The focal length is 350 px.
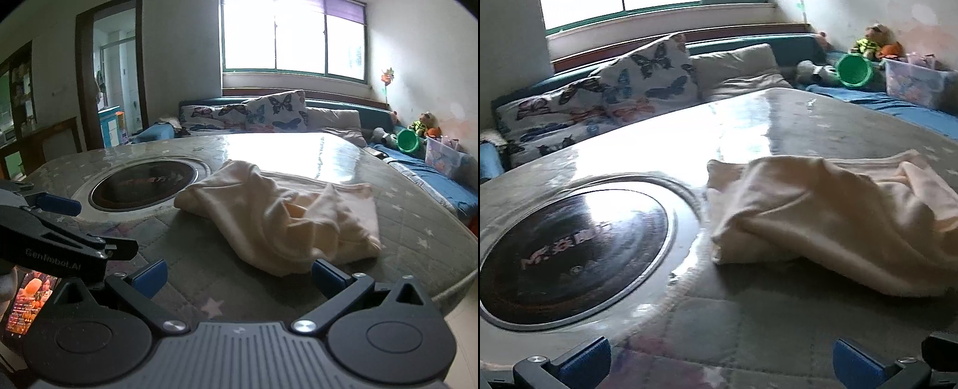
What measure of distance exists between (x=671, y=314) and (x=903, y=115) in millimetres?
1772

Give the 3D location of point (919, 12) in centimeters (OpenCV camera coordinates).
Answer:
(127.8, -127.5, 177.6)

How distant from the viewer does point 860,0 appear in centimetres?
215.2

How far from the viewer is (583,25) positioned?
7.887 feet

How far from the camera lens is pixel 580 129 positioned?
1.682 meters

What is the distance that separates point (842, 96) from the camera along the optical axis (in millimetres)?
1946

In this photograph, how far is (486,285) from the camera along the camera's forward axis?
294mm

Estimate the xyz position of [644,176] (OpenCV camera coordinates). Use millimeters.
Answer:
(-100, -27, 460)

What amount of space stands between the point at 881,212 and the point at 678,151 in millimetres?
339

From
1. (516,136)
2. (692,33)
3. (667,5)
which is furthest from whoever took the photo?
(667,5)

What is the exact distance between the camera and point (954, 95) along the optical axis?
1773 mm

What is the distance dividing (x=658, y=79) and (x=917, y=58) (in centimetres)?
153.2

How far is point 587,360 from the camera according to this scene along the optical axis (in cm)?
10.5

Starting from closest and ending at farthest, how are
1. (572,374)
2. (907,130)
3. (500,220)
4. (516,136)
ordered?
(572,374) < (500,220) < (907,130) < (516,136)

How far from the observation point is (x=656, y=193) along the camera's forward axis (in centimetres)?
41.7

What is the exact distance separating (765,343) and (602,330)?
0.121 metres

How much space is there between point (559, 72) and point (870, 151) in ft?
6.622

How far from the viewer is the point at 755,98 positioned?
76.3 centimetres

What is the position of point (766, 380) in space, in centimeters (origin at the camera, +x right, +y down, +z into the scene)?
(2.9, 11.1, 18.6)

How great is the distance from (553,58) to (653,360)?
2671mm

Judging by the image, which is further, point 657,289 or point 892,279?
point 657,289

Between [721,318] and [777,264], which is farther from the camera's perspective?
[777,264]

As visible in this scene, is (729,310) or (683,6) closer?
(729,310)
